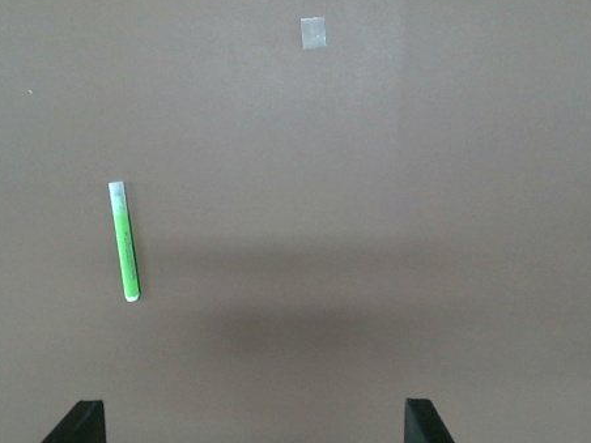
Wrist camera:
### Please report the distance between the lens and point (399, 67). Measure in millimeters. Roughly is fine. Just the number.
517

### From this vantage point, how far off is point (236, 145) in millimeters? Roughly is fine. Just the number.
533

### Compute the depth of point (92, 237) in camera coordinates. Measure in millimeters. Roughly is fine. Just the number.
553

